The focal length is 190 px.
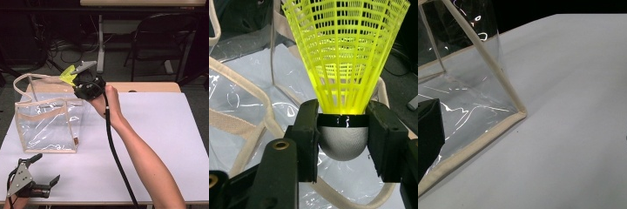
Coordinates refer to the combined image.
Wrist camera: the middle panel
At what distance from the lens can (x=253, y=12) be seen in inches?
11.94

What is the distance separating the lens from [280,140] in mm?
73

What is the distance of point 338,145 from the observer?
91mm

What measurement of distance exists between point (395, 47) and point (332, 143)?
6.262 ft

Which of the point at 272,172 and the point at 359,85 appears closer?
the point at 272,172

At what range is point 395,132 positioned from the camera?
0.234 feet

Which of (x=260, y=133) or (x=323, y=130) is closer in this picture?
(x=323, y=130)

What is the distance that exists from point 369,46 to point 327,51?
0.73 inches

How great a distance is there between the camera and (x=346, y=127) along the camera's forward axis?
8.9cm

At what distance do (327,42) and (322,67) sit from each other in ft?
0.036

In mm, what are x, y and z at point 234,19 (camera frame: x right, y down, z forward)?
(-119, -129, 294)

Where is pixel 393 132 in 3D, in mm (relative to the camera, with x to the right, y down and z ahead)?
(31, 11, 71)

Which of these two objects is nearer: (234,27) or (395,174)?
(395,174)

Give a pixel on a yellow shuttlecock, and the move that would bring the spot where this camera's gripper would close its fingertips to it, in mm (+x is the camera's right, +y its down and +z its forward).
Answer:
(345, 52), offset (-2, -29, -28)

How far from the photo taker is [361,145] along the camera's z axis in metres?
0.092

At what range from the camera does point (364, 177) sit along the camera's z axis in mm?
329

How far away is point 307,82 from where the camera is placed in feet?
1.451
